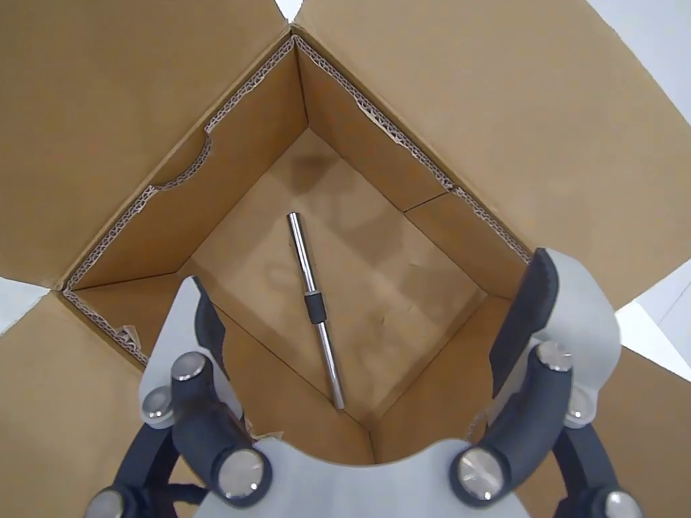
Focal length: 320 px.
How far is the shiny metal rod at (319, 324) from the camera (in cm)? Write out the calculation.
Physical size ≈ 21.9 cm
Endpoints: (292, 213), (341, 409)
Size in pixels = √((341 − 292)² + (409 − 213)²) = 202 px
Depth = focal length × physical size / size in pixels = 320 × 21.9 / 202 = 34.7 cm
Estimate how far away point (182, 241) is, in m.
0.300
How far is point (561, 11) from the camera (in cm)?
17.9
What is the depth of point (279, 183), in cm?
35.9
